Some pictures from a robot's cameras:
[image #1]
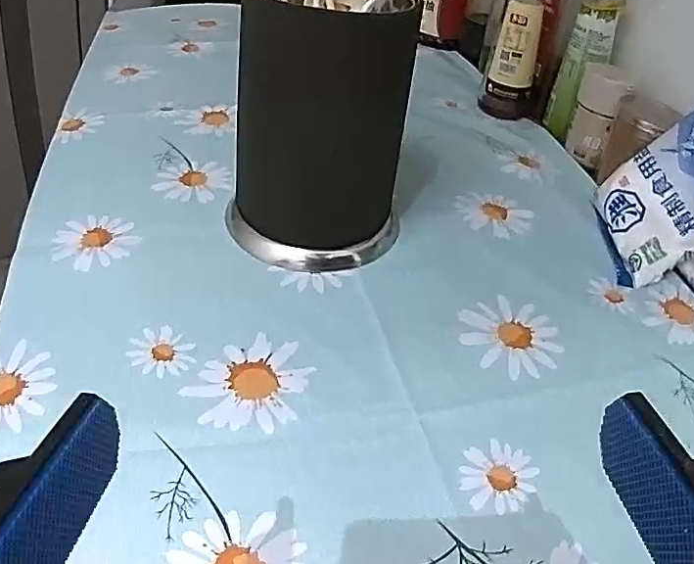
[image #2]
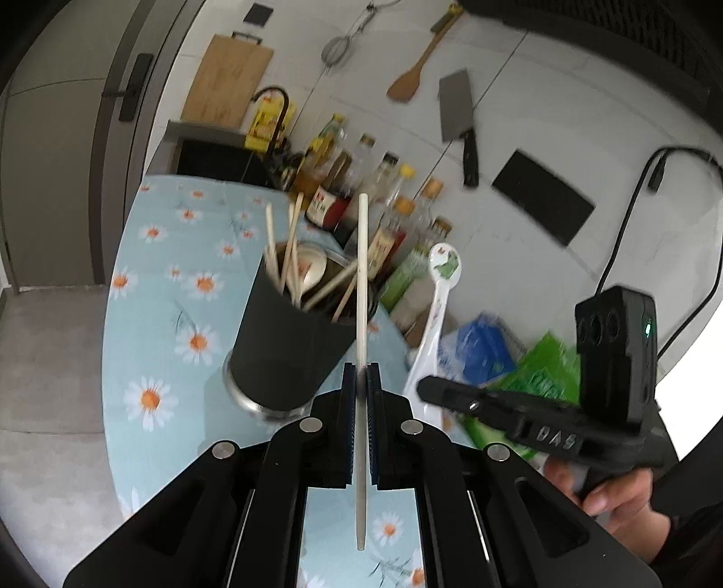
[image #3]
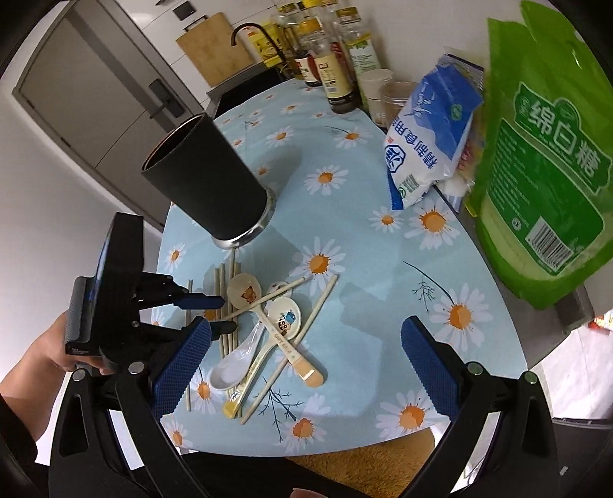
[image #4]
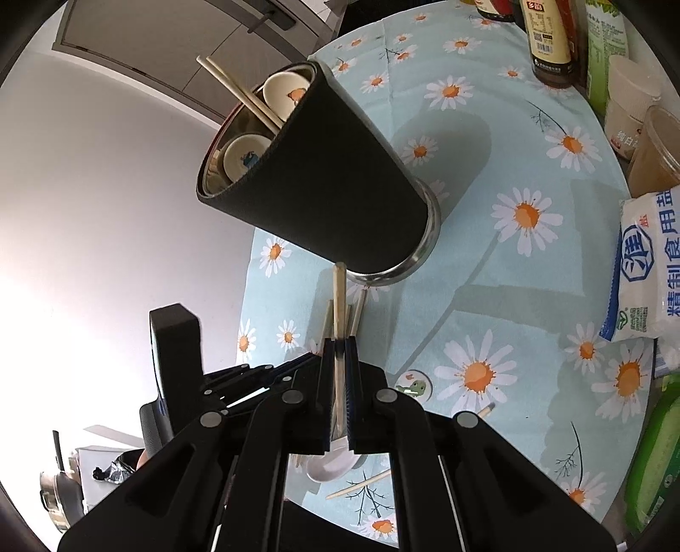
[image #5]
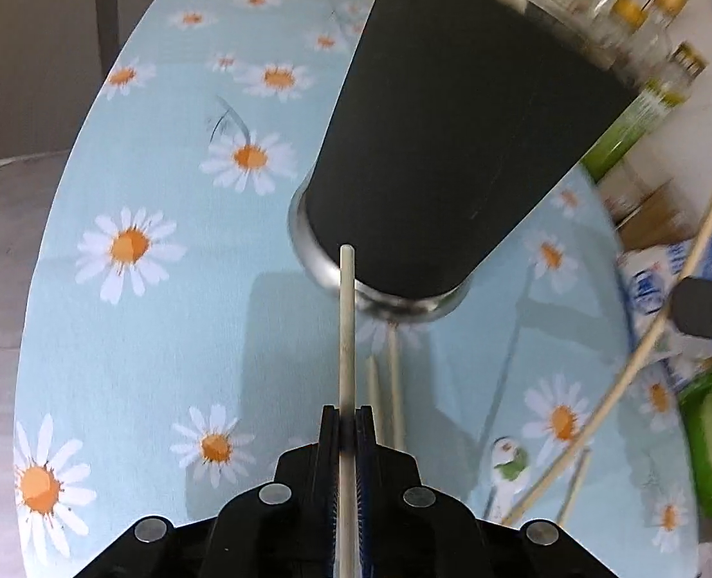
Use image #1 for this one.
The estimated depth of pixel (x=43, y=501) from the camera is 3.2 inches.
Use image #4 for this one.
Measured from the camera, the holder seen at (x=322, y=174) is 4.7 inches away.
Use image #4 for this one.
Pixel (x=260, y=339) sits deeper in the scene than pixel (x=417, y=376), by 4.8 inches.
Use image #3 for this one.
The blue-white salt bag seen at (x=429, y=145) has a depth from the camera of 8.2 inches.
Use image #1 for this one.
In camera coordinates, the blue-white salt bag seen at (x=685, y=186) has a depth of 15.7 inches.
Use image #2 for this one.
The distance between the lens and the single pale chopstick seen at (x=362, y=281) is 5.2 inches.
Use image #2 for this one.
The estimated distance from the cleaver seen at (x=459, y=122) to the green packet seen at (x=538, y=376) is 19.0 inches.
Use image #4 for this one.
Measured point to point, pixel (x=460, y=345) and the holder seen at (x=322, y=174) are 6.1 inches apart.
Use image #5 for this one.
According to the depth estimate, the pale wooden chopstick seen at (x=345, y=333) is 5.3 inches from the camera.
